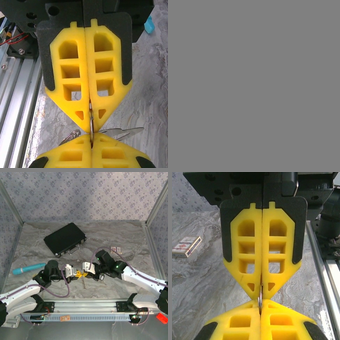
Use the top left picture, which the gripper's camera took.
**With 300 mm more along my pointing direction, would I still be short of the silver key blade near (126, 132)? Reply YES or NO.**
NO

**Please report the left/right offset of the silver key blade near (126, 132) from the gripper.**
right by 65 mm

